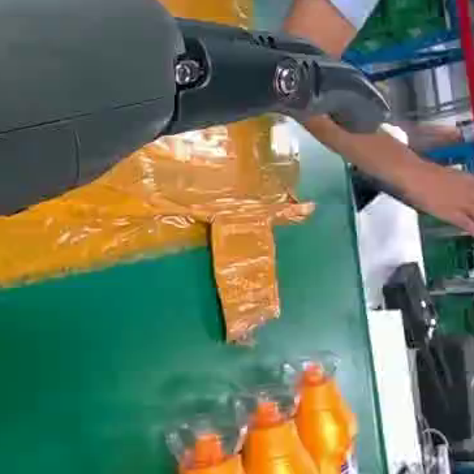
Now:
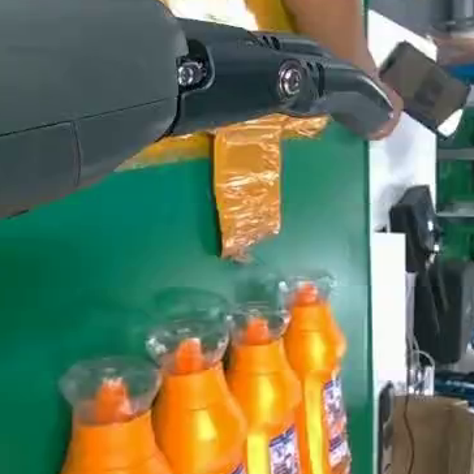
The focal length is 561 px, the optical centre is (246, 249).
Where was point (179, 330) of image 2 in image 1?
[196, 419]
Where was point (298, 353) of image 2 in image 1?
[311, 434]
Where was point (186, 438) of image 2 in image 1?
out of view
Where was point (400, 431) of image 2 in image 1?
out of view
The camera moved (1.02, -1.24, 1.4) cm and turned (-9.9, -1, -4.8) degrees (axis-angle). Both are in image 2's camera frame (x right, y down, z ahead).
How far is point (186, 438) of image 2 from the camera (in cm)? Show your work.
In image 1: out of view, so can't triangulate
Estimated depth: about 41.2 cm
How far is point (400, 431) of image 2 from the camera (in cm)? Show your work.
In image 1: out of view, so can't triangulate
Estimated depth: about 104.8 cm
